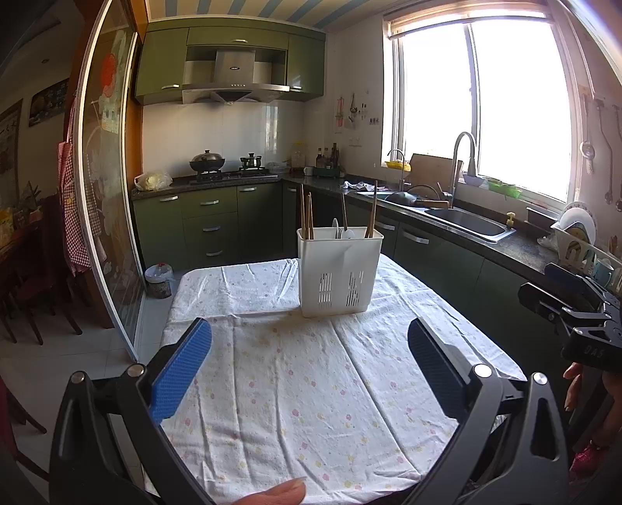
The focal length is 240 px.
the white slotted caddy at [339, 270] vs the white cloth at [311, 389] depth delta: 11.1 centimeters
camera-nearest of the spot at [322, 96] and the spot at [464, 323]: The spot at [464, 323]
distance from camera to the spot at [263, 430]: 22.8 centimeters
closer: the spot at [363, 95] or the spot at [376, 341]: The spot at [376, 341]
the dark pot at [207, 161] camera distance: 176.3 centimeters
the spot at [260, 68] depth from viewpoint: 190.9 centimeters
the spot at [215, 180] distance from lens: 184.5 centimeters
